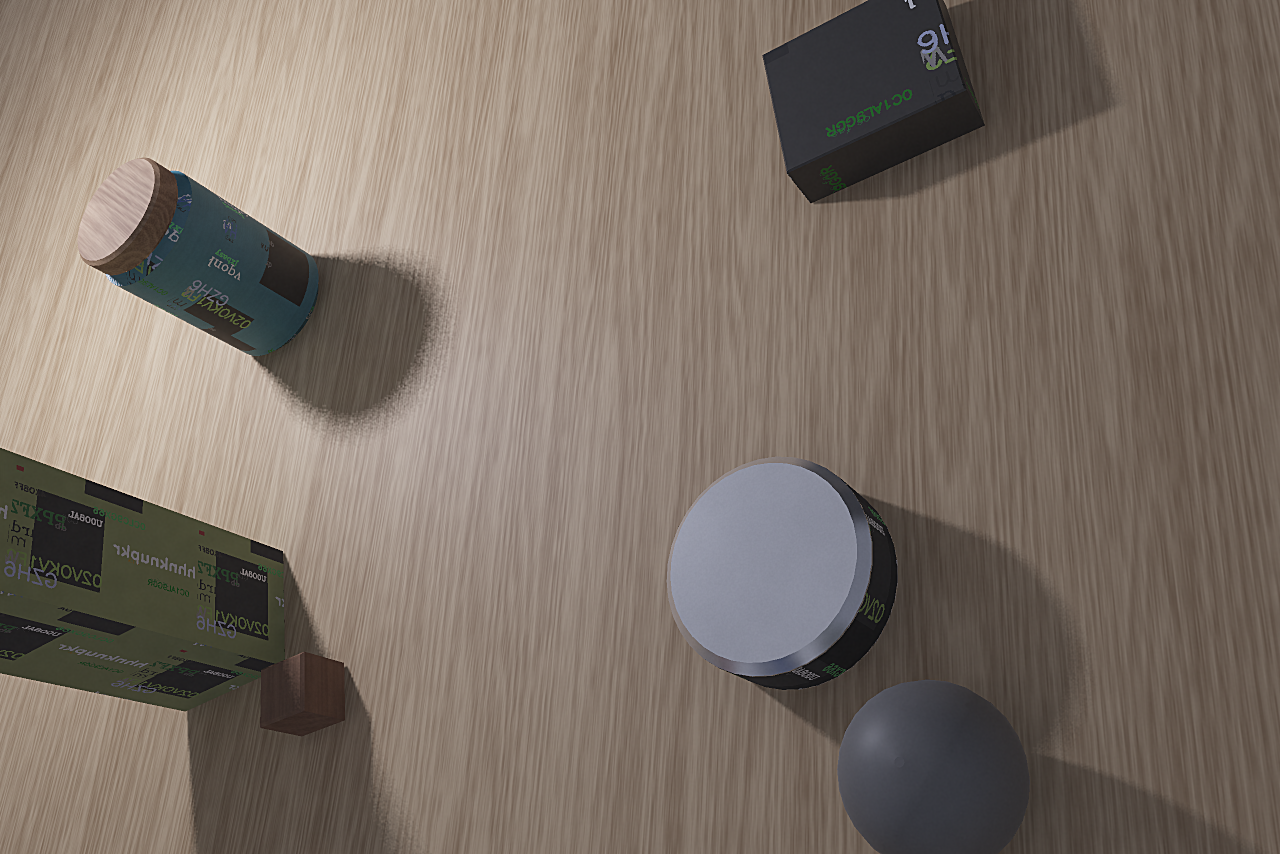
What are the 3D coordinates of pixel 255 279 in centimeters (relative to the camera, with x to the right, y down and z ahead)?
(-21.9, -8.4, 65.2)

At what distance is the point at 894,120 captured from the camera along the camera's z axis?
0.48 m

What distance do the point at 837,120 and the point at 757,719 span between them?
0.835 ft

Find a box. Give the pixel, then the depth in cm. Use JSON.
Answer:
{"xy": [869, 93], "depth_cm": 49.1}

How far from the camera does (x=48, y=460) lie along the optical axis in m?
0.79

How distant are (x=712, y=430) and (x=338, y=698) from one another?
227mm

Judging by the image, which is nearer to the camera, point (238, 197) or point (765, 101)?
point (765, 101)

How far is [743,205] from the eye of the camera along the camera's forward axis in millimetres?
542

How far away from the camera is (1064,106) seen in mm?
469

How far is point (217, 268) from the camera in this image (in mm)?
634

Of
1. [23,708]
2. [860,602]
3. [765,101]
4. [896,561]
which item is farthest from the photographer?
[23,708]

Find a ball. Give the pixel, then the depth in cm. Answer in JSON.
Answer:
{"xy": [933, 772], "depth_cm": 34.1}

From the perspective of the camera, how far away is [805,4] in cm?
56.9

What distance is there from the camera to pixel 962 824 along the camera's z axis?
34.0 cm

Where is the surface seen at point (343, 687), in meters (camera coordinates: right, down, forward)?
(-0.146, 0.128, 0.561)

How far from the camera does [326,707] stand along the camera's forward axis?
54.6 centimetres

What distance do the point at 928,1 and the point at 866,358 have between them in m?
0.16

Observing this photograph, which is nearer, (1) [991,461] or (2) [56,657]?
(1) [991,461]

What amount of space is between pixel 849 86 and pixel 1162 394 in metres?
0.19
